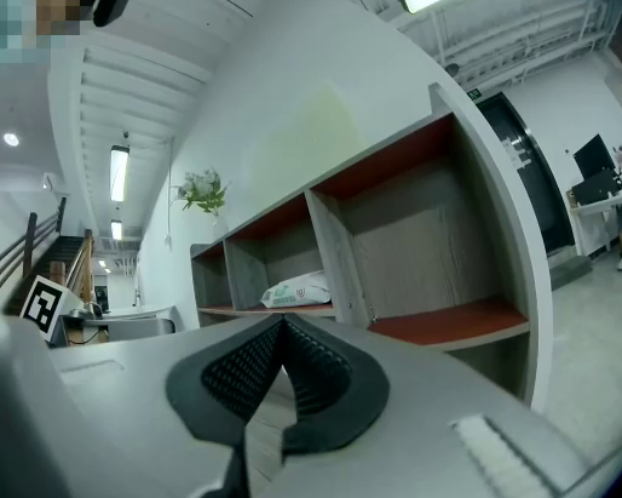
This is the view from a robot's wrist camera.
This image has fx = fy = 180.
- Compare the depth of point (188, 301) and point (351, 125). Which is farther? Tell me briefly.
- From the camera's viewpoint, the farther of point (188, 301) and point (351, 125) is point (188, 301).
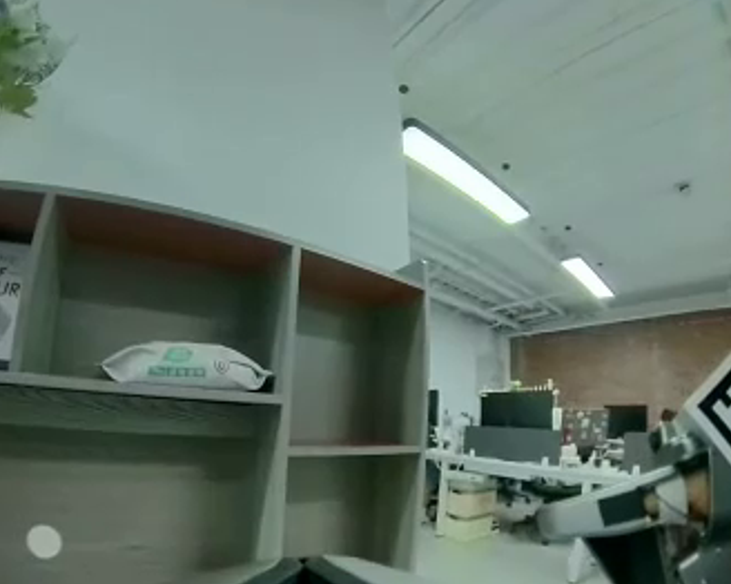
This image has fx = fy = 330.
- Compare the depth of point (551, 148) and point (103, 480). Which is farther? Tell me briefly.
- From the camera's viewpoint, the farther of point (551, 148) and point (103, 480) is point (551, 148).
